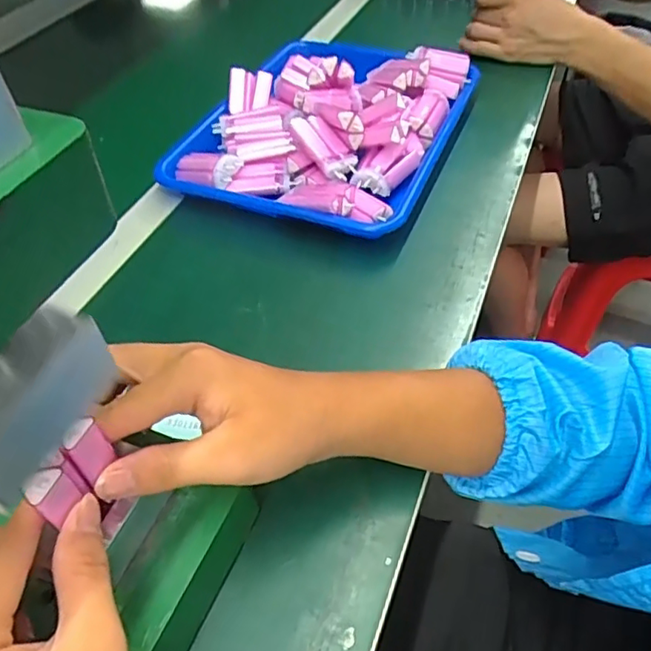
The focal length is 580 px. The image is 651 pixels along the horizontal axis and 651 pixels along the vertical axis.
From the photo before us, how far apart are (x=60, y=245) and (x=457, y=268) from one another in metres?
0.35

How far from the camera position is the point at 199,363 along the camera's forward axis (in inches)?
10.74

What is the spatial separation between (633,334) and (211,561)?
1.35 metres

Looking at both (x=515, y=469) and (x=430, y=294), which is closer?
(x=515, y=469)

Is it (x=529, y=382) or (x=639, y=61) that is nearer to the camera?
(x=529, y=382)

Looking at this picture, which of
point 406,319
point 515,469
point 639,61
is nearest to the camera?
point 515,469

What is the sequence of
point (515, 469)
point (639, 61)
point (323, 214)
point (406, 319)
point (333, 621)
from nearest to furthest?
point (333, 621), point (515, 469), point (406, 319), point (323, 214), point (639, 61)

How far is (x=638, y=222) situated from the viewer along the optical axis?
84.1 cm

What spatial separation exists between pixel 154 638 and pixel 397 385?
0.560 ft

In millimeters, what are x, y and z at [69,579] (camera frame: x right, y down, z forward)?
(-100, 99, 225)

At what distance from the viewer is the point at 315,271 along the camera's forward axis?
1.556 feet

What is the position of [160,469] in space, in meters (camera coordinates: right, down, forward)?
(-0.075, 0.066, 0.264)

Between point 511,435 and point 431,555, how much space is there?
0.29 metres

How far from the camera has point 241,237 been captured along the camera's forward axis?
491 mm

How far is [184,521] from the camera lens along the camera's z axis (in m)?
0.30

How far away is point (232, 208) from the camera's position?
1.674ft

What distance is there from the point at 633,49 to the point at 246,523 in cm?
67.4

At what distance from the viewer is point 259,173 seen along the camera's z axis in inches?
21.05

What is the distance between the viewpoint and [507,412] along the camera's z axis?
1.097 feet

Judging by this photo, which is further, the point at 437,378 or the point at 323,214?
the point at 323,214

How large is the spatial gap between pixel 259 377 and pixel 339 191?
0.24 meters

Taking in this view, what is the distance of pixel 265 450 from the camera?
273 millimetres

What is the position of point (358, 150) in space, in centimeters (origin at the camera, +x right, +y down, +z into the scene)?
(3.1, -16.1, 53.5)
